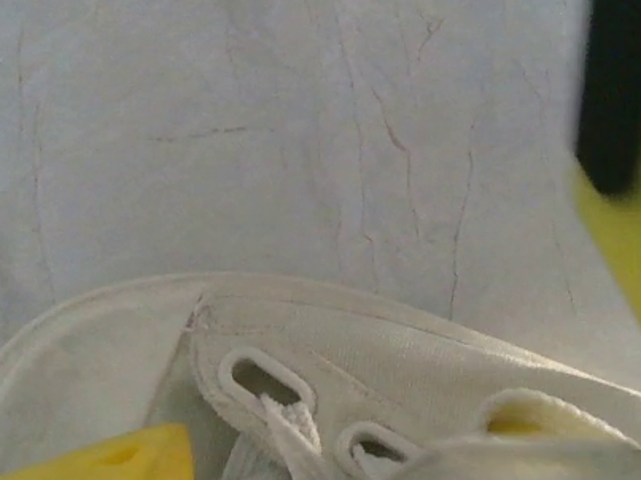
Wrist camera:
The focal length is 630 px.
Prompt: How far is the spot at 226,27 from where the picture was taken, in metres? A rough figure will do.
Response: 0.24 metres

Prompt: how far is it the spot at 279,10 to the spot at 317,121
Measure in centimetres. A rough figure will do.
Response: 6 centimetres

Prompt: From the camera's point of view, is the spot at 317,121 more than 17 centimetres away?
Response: yes

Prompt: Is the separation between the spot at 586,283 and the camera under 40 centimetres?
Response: yes

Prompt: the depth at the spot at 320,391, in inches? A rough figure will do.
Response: 5 inches

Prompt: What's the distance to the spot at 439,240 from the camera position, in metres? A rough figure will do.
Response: 0.20 metres

